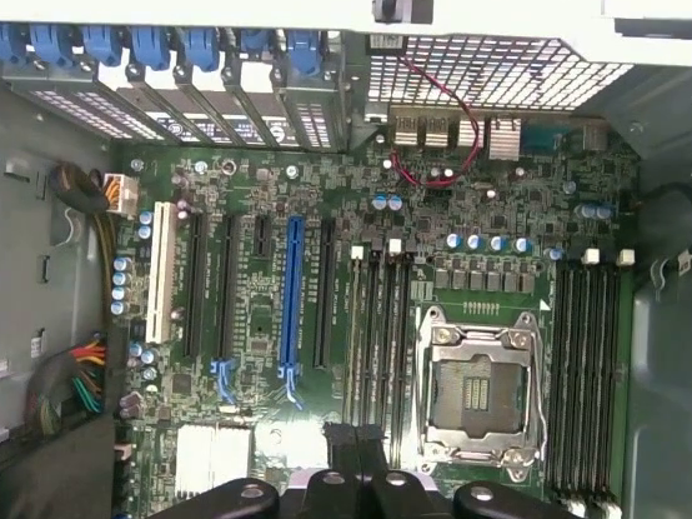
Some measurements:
### Range to the spot at [216, 154] in centimetres? Number only.
31.1

### depth check: the spot at [523, 75] vs the spot at [90, 514], which is farther
spot at [90, 514]

### Distance between the spot at [628, 123] and the spot at [216, 154] please
Measure in centimetres. Number only.
23.1

### camera to the spot at [628, 123] distance pls
Measure in centimetres. Number only.
24.4

### depth from camera for the spot at [354, 210]
Measure in centimetres. Number only.
30.8

### Would you say the spot at [65, 175] lies more than 40cm from where the camera is? Answer yes or no.
No.

### How far is the spot at [90, 514] to the spot at [509, 119] in centimetres? Number only.
31.7

